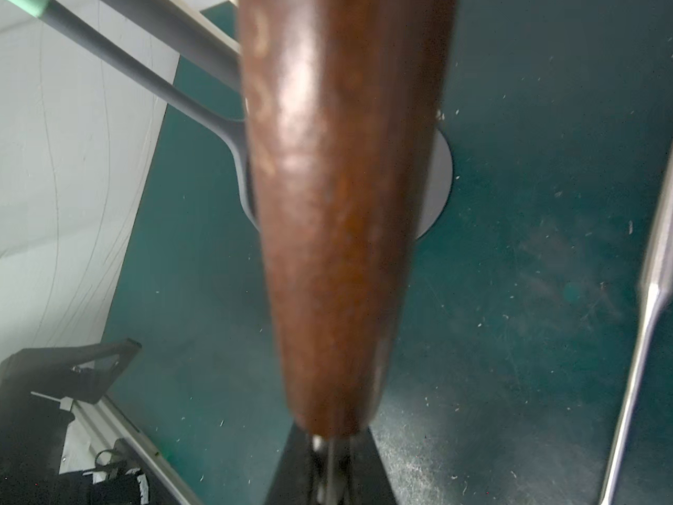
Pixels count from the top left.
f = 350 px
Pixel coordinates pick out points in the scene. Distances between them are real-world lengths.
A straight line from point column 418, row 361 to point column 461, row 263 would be nine centimetres long.
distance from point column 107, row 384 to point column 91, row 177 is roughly fifty-three centimetres
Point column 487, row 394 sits thirty centimetres from the camera.
